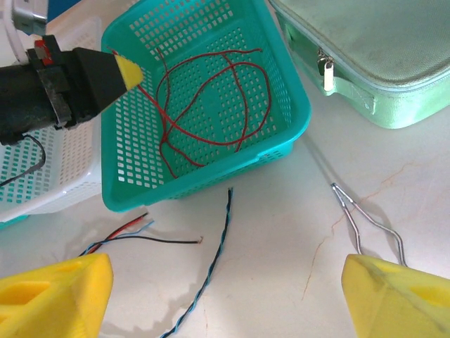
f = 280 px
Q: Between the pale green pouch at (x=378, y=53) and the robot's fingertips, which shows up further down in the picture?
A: The robot's fingertips
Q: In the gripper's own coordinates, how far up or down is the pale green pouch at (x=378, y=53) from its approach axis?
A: Up by 5.3 centimetres
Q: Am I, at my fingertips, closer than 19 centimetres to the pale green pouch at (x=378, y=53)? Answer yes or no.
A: No
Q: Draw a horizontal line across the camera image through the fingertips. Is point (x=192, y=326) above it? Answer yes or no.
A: No
